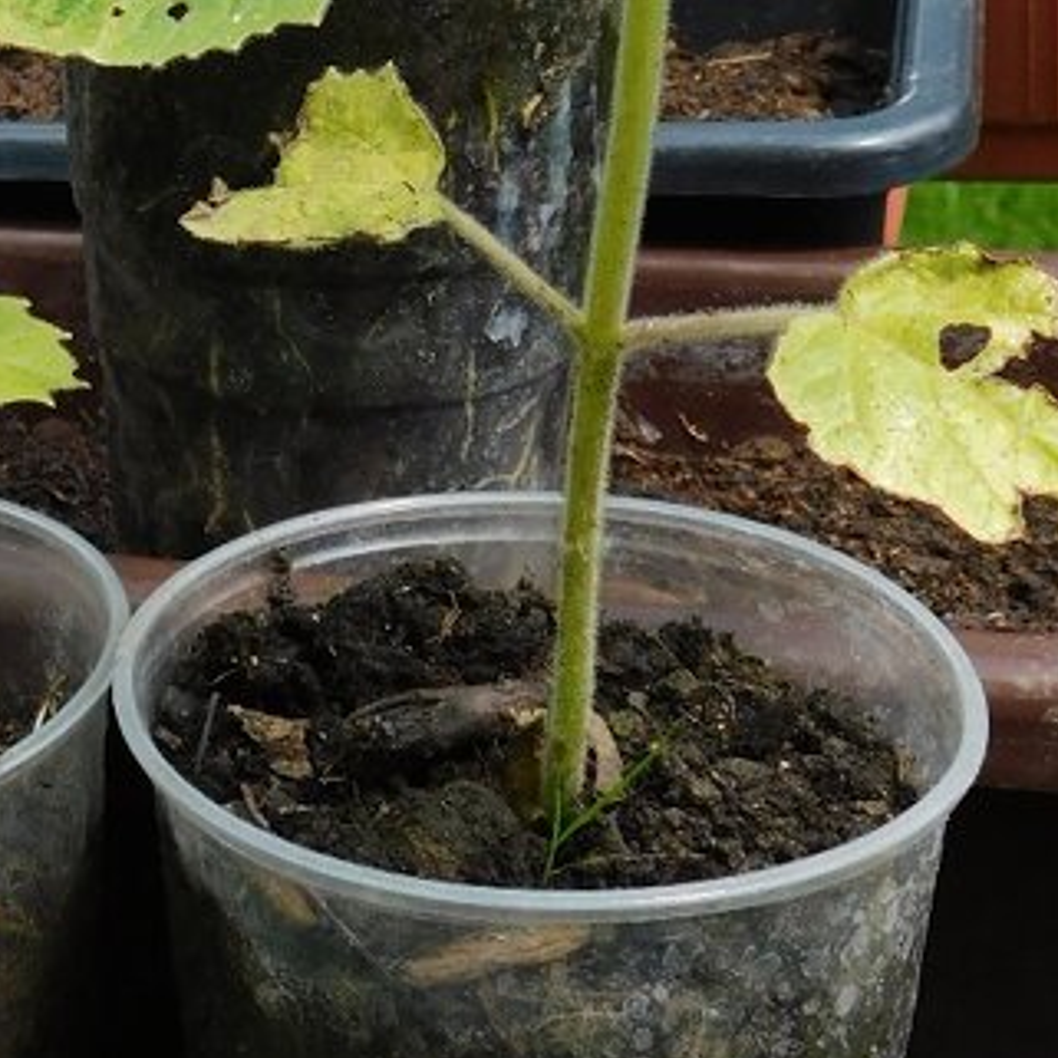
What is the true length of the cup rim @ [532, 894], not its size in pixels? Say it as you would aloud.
four inches
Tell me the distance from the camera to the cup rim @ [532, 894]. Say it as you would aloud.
eighteen inches
